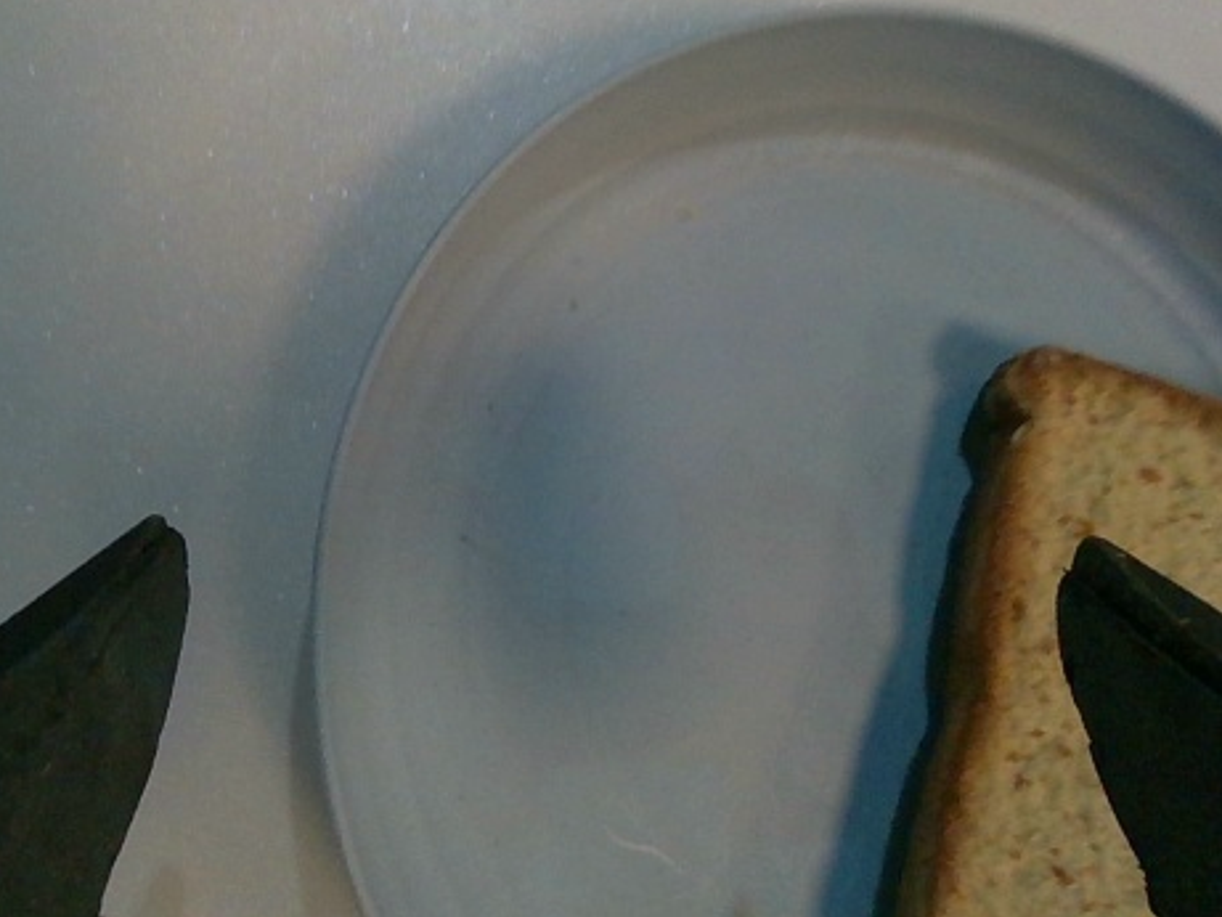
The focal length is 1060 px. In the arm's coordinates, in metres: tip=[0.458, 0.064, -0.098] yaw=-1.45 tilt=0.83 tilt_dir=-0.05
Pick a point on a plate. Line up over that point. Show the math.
Plate: at (603, 380)
Going straight down, the gripper lands at: (481, 598)
Offset right in the image ≈ 0.019 m
Offset up in the image ≈ 0.037 m
Image right, in the arm's axes = (cos(yaw), sin(yaw)) = (cos(-1.45), sin(-1.45)) = (0.121, -0.993)
Image up, in the arm's axes = (-sin(yaw), cos(yaw)) = (0.993, 0.121)
Move = offset right × image right + offset up × image up = 0.019 × (0.121, -0.993) + 0.037 × (0.993, 0.121) = (0.039, -0.014) m
Goal = tip + move = (0.458, 0.064) + (0.039, -0.014) = (0.497, 0.050) m
Distance to move = √(0.039² + (-0.014)²) = 0.041 m
Lined up before moving (within 0.02 m)? 0.041 ≥ 0.02, so no
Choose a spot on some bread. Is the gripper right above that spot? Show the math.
Bread: at (1159, 483)
Going straight down, the gripper lands at: (481, 598)
Offset right in the image ≈ 0.105 m
Offset up in the image ≈ 0.019 m
Image right, in the arm's axes = (cos(yaw), sin(yaw)) = (cos(-1.45), sin(-1.45)) = (0.121, -0.993)
Image up, in the arm's axes = (-sin(yaw), cos(yaw)) = (0.993, 0.121)
Move = offset right × image right + offset up × image up = 0.105 × (0.121, -0.993) + 0.019 × (0.993, 0.121) = (0.032, -0.102) m
Goal = tip + move = (0.458, 0.064) + (0.032, -0.102) = (0.490, -0.038) m
Distance to move = √(0.032² + (-0.102)²) = 0.107 m
Lined up (within 0.02 m)? 0.107 ≥ 0.02, so no
